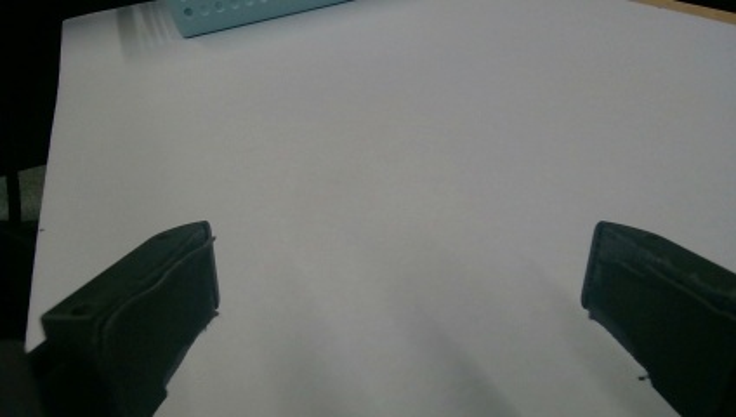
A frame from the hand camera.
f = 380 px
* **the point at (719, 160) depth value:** 189 mm
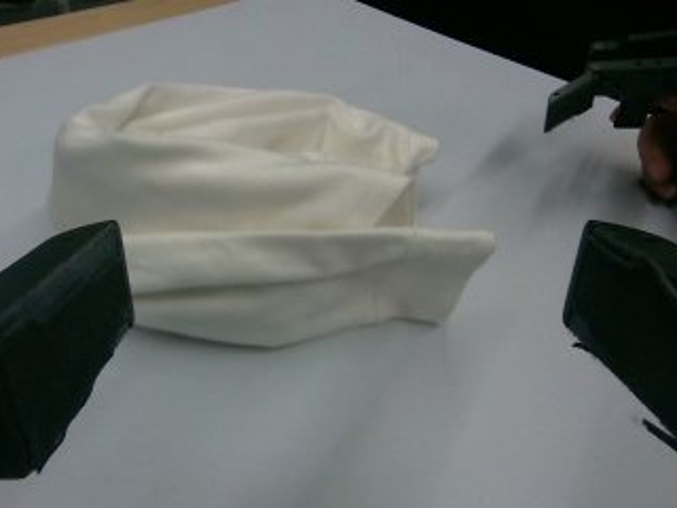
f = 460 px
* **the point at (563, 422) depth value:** 213 mm
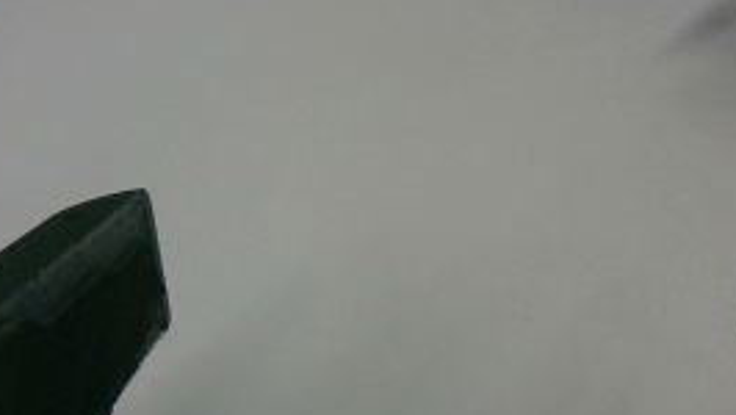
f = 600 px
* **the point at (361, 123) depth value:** 256 mm
